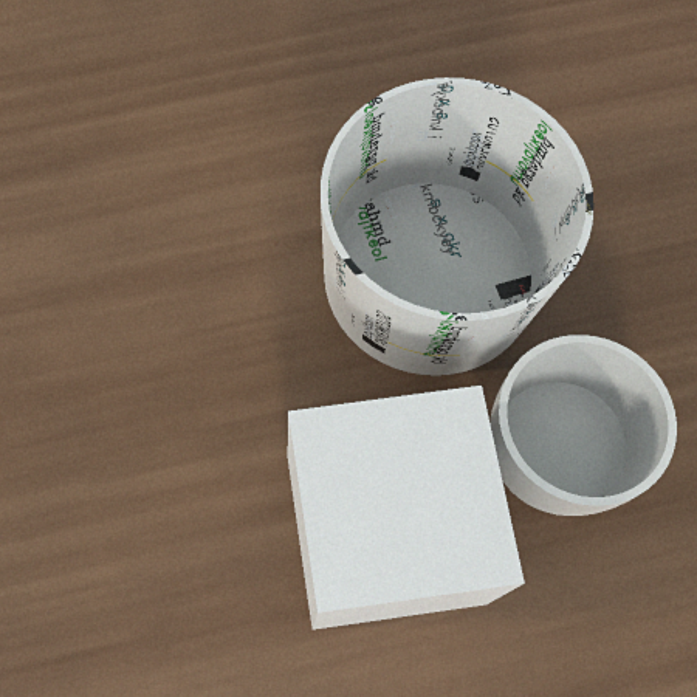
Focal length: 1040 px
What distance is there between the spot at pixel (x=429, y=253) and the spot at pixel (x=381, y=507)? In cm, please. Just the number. 10.5
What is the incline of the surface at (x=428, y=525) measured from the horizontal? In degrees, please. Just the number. 0
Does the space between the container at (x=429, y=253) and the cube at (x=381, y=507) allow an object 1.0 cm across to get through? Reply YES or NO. YES
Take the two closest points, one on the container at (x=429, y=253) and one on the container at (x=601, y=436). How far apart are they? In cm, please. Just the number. 0.7
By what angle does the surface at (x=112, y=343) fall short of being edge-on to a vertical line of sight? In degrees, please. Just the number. 90
